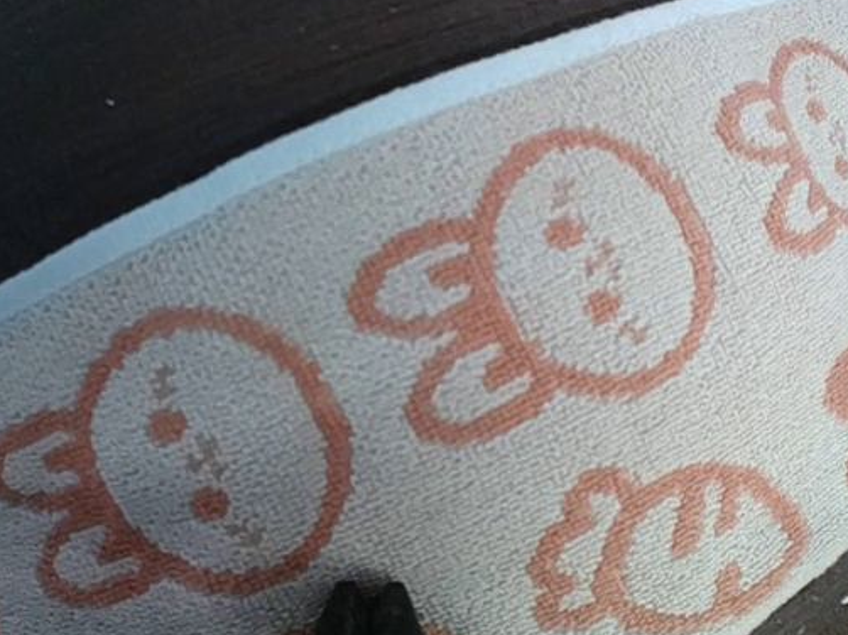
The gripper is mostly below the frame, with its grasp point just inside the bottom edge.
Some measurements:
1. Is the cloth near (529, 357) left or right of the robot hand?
right
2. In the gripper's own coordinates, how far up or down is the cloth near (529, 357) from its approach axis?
42 mm up
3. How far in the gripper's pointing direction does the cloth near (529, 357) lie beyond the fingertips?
approximately 18 mm
